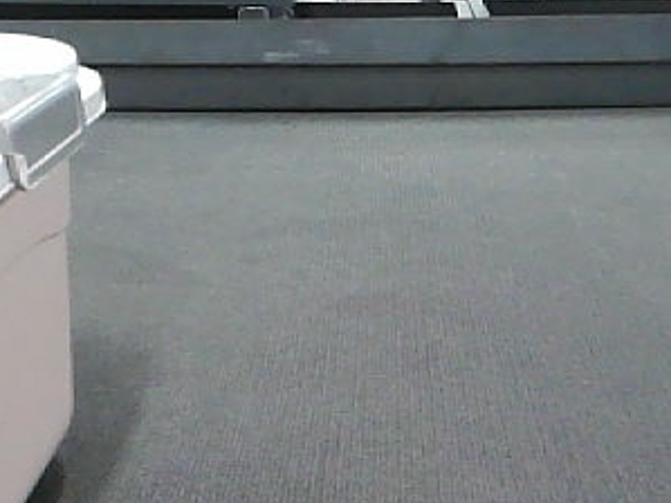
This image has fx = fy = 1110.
If I'm looking through this camera, how far away is the spot at (517, 486)? Measure in cm. Roughly is fine. -> 40 centimeters
If I'm looking through this camera, how far away is the spot at (589, 68)? Measure in cm. Roughly is fine. -> 97 centimeters
If I'm looking through this camera, how far away is the spot at (452, 315)? Measure in cm. Roughly is fine. -> 56 centimeters
